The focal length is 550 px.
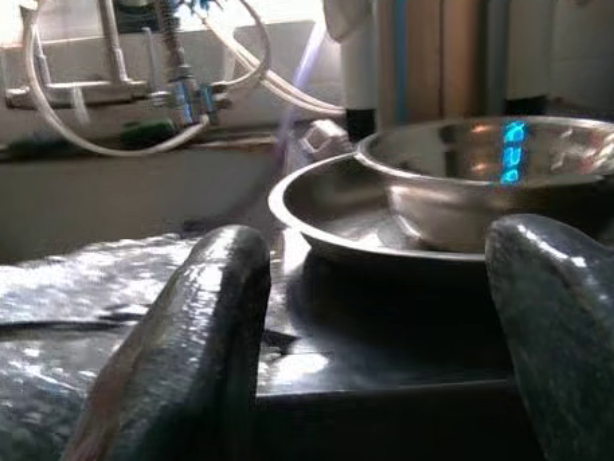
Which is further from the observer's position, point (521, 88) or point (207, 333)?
point (521, 88)

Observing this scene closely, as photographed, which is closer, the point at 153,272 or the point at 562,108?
the point at 153,272

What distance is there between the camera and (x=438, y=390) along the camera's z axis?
0.183 meters

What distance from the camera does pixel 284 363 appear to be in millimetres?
198

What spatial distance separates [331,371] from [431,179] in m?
0.095

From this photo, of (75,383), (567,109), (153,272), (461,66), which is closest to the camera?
(75,383)

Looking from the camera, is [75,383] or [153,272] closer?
[75,383]

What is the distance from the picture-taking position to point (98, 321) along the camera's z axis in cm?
19.7

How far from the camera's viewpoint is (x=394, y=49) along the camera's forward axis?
0.435 m

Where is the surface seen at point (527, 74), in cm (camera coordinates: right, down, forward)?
(20.9, -14.8, 51.7)

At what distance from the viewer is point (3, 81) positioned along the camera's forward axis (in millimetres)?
660

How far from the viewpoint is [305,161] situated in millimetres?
492

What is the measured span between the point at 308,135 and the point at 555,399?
0.479m

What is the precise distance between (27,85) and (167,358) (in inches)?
26.55

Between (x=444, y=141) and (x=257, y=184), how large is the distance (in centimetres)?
37.1

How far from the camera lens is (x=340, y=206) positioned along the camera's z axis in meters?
0.324

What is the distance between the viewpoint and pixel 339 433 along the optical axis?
186 millimetres

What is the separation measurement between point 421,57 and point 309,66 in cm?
23.3

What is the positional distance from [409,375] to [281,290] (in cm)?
8.2

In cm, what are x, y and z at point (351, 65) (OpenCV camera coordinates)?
(4.2, -16.2, 53.0)

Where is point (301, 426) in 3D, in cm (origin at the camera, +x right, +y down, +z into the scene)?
(-0.2, 6.8, 18.5)

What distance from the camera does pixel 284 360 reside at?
200 millimetres

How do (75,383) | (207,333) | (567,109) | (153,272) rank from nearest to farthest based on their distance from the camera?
(207,333) → (75,383) → (153,272) → (567,109)
